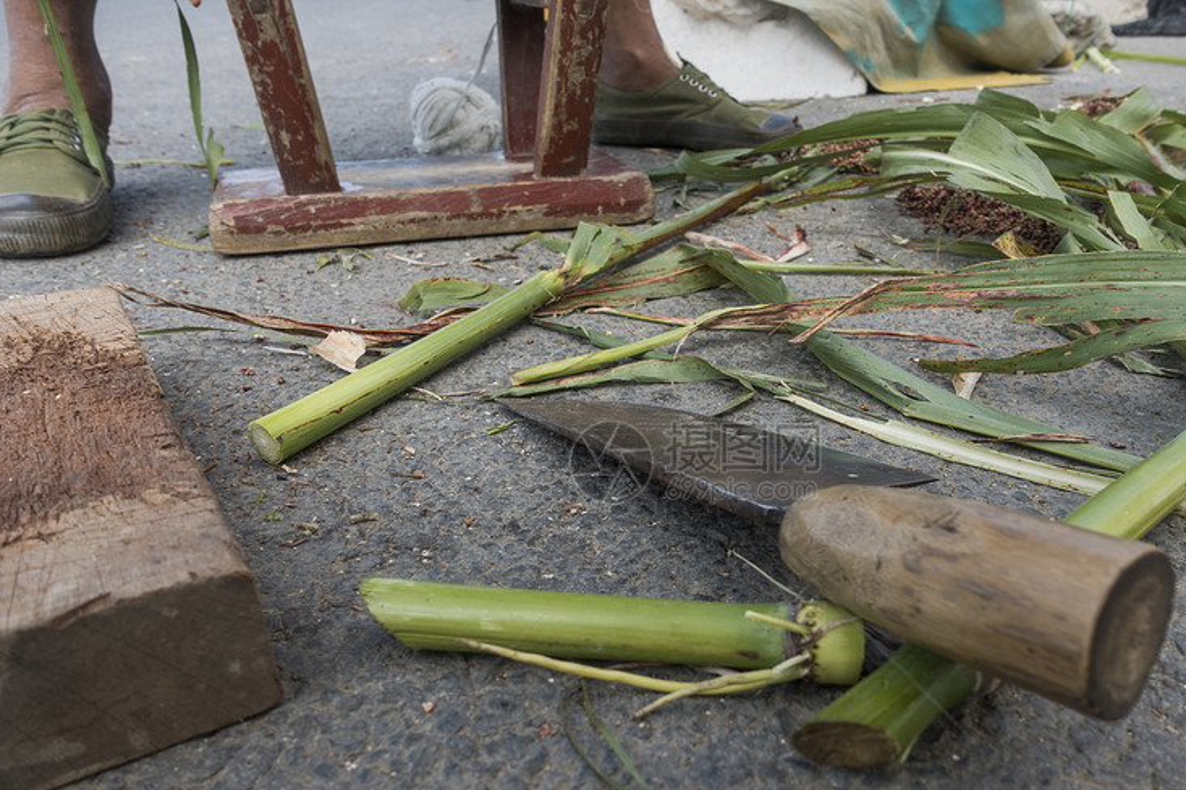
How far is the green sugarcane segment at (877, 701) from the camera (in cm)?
42.6
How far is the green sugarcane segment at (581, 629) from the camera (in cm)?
49.0
